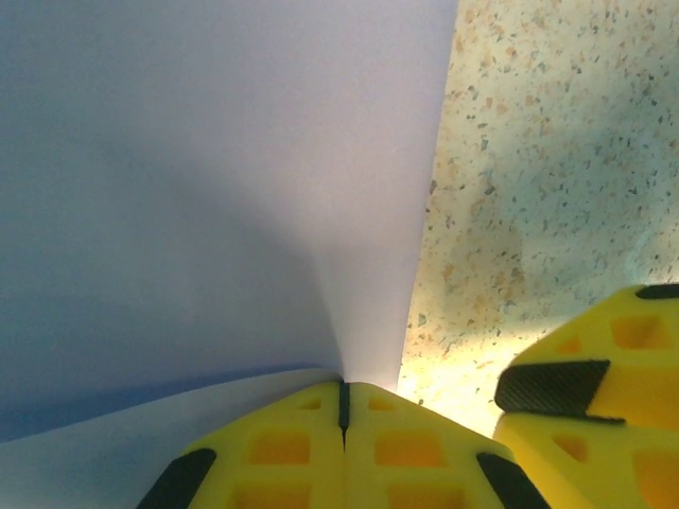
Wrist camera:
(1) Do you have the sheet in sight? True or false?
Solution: True
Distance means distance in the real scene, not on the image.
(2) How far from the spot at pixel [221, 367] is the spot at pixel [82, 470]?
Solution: 2.9 centimeters or so.
